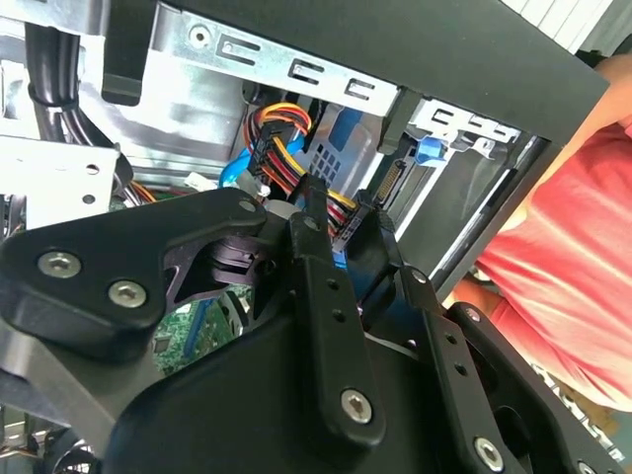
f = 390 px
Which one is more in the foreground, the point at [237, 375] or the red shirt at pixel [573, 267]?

point at [237, 375]

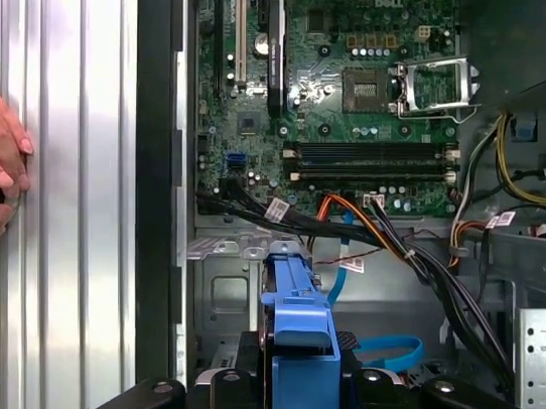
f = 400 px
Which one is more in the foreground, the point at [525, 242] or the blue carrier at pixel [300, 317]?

blue carrier at pixel [300, 317]

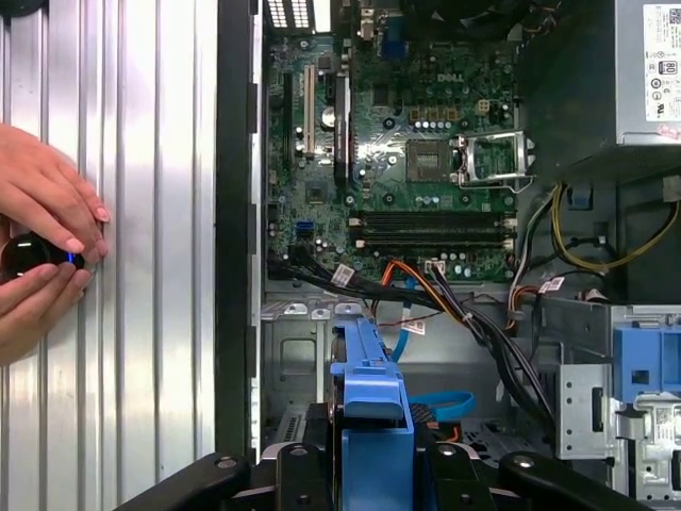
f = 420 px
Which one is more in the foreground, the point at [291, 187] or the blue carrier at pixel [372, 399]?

blue carrier at pixel [372, 399]

